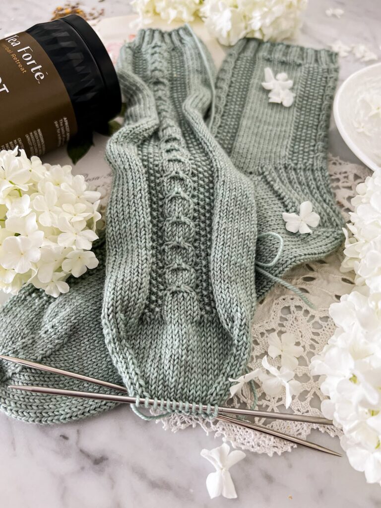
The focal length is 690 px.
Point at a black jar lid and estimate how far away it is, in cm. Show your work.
Position in the image: (81, 68)
Edges: (56, 19), (107, 120)
Span in the image = sqrt((107 - 56)^2 + (120 - 19)^2) = 113 px
True span ≈ 6.6 cm
Depth = focal length * true span / span in the image = 690 * 6.6 / 113 = 40.3 cm
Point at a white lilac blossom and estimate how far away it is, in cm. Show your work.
Position in the image: (271, 380)
Edges: (229, 380), (298, 381)
Span in the image = sqrt((298 - 229)^2 + (381 - 380)^2) = 69 px
True span ≈ 3.4 cm
Depth = focal length * true span / span in the image = 690 * 3.4 / 69 = 34.0 cm
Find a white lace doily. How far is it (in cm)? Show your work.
Position in the image: (294, 323)
Edges: (249, 449), (345, 162)
Span in the image = sqrt((345 - 249)^2 + (449 - 162)^2) = 303 px
True span ≈ 16.3 cm
Depth = focal length * true span / span in the image = 690 * 16.3 / 303 = 37.1 cm
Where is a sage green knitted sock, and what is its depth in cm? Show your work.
Position in the image: (175, 232)
Edges: (163, 34), (188, 409)
Span in the image = sqrt((188 - 163)^2 + (409 - 34)^2) = 376 px
True span ≈ 20.0 cm
Depth = focal length * true span / span in the image = 690 * 20.0 / 376 = 36.7 cm
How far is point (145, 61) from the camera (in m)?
0.46
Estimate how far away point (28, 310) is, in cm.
35.9
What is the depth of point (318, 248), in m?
0.38
